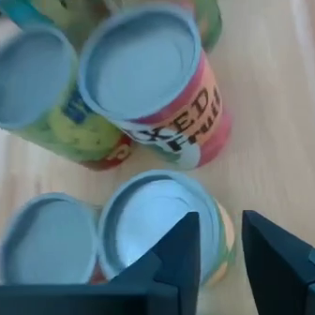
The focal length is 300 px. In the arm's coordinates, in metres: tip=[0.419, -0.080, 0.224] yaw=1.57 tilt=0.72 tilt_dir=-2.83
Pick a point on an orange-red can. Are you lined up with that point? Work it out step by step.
Orange-red can: pixel (156, 85)
Where the gripper would land, going straight down: (259, 258)
Error right in the image ≈ -0.028 m
Error up in the image ≈ 0.067 m
Image right, in the arm's axes = (cos(yaw), sin(yaw)) = (cos(1.57), sin(1.57)) = (0.001, 1.000)
Image up, in the arm's axes = (-sin(yaw), cos(yaw)) = (-1.000, 0.001)
Move = error right × image right + error up × image up = -0.028 × (0.001, 1.000) + 0.067 × (-1.000, 0.001) = (-0.067, -0.028) m
Goal = tip + move = (0.419, -0.080) + (-0.067, -0.028) = (0.352, -0.108) m
Distance to move = √((-0.067)² + (-0.028)²) = 0.073 m
Lined up (within 0.02 m)? 0.073 ≥ 0.02, so no
